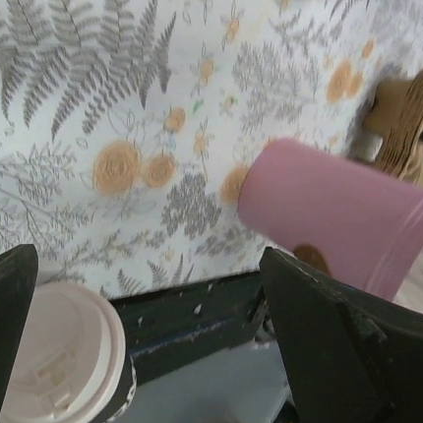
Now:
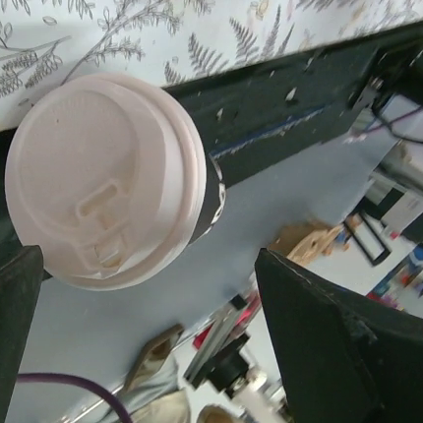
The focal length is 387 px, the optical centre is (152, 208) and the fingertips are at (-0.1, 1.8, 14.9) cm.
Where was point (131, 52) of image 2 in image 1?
[77, 279]
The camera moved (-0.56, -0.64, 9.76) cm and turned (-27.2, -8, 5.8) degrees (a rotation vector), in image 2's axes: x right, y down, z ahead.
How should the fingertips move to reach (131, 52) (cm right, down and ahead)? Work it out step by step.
Match in image 1: (77, 279)
Lens distortion: small
With the camera's turn undone = (77, 279) rotated by (27.2, 8, -5.8) degrees = (130, 96)
Shift in y = 96 - 52 = 44 px
Pixels from centre = 96 - 208 = -112 px
Depth = (focal length * move down - pixels from centre * move ahead) / shift = (387 * (-0.64) - (-112) * 9.76) / 44 = (-247.68 - (-1093.12)) / 44 = 845.44 / 44 = 19.2 cm
Right of the camera = (x - centre x) * depth / focal length = (131 - 152) * 19.2 / 387 = -1.0 cm
Down from the camera = (y - centre y) * depth / focal length = (52 - 208) * 19.2 / 387 = -7.7 cm
From the fingertips = (right, down, depth) - fingertips = (-1.0, -7.7, 19.2) - (-0.1, 1.8, 14.9) = (-0.9, -9.5, 4.3) cm
Between the fingers? no
